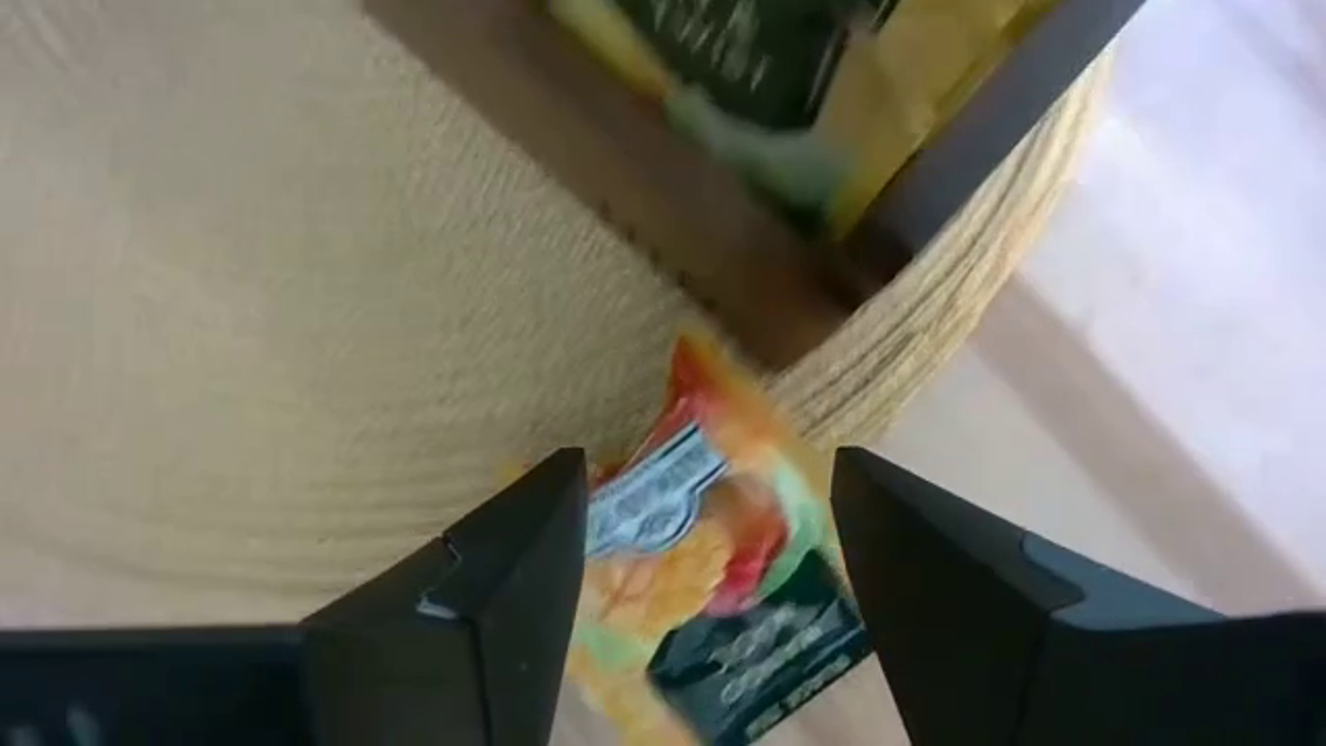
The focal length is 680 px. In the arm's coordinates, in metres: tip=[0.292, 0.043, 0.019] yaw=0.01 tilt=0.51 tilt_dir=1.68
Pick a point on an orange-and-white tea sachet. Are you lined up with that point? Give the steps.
Orange-and-white tea sachet: at (705, 543)
Going straight down, the gripper lands at: (724, 485)
Offset right in the image ≈ -0.003 m
Offset up in the image ≈ -0.011 m
Image right, in the arm's axes = (cos(yaw), sin(yaw)) = (cos(0.01), sin(0.01)) = (1.000, 0.010)
Image up, in the arm's axes = (-sin(yaw), cos(yaw)) = (-0.010, 1.000)
Move = offset right × image right + offset up × image up = -0.003 × (1.000, 0.010) + (-0.011) × (-0.010, 1.000) = (-0.003, -0.011) m
Target = tip + move = (0.292, 0.043) + (-0.003, -0.011) = (0.289, 0.032) m
Distance to move = √((-0.003)² + (-0.011)²) = 0.011 m
Lined up (within 0.02 m)? 0.011 < 0.02, so yes
